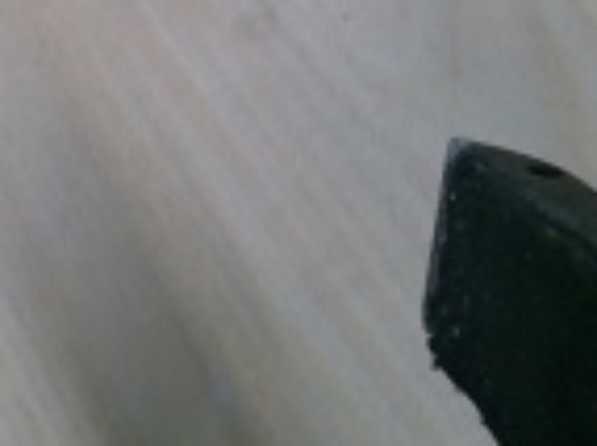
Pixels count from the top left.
<question>So how far away from us is the surface at (302, 331) in this picture?</question>
<answer>About 6.1 inches</answer>
<question>the depth at the surface at (511, 310)?</question>
<answer>About 3.5 inches</answer>
<question>what is distance of the surface at (306, 364) to the camera</question>
<answer>About 6.1 inches</answer>
<question>Measure how far the surface at (306, 364) and the surface at (511, 310) are from each other.</question>
<answer>About 2.7 inches</answer>
<question>What distance separates the surface at (323, 14) from the camera?</question>
<answer>About 6.4 inches</answer>
<question>Find the distance between the surface at (323, 14) and the surface at (135, 331).</question>
<answer>About 2.5 inches</answer>
<question>camera to the surface at (135, 331) distance pls</question>
<answer>About 5.9 inches</answer>
